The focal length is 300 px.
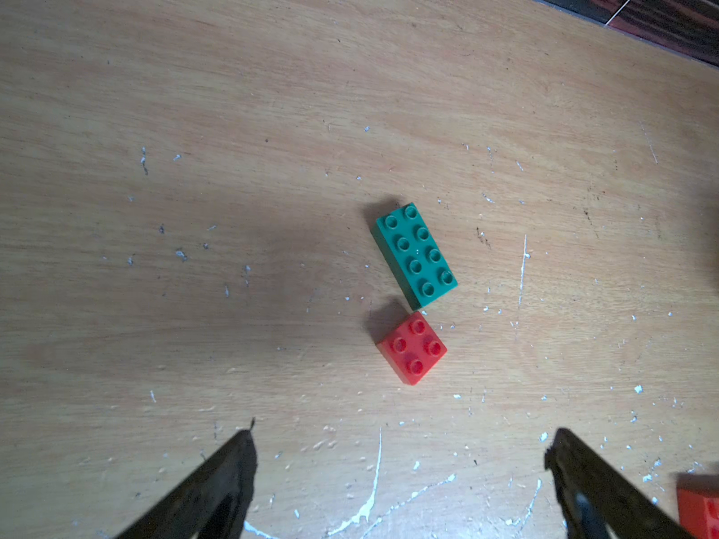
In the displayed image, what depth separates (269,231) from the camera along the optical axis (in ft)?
0.687

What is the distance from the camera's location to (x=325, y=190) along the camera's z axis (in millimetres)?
223

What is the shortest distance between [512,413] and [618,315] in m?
0.139

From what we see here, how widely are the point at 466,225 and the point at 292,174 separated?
5.44 inches

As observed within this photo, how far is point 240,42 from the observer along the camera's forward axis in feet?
0.788

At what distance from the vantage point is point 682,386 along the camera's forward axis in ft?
0.785

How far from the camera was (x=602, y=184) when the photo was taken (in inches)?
10.92

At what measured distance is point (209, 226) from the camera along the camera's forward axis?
0.669ft

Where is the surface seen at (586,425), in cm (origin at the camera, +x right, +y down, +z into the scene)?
(17.8, 11.4, 21.5)

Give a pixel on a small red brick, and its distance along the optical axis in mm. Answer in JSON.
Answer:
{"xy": [414, 347], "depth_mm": 190}

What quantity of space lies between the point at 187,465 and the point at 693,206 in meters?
0.510

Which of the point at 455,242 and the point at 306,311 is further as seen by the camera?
the point at 455,242

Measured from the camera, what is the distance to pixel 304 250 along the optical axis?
0.211 metres

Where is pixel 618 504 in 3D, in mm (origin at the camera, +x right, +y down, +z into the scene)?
(56, 48, 58)

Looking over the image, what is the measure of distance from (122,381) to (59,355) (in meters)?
0.032

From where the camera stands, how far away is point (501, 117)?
27.3 centimetres

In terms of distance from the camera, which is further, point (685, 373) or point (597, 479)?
point (685, 373)

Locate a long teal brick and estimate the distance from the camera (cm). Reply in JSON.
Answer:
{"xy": [416, 254], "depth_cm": 20.5}

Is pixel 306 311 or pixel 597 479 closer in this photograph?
pixel 597 479
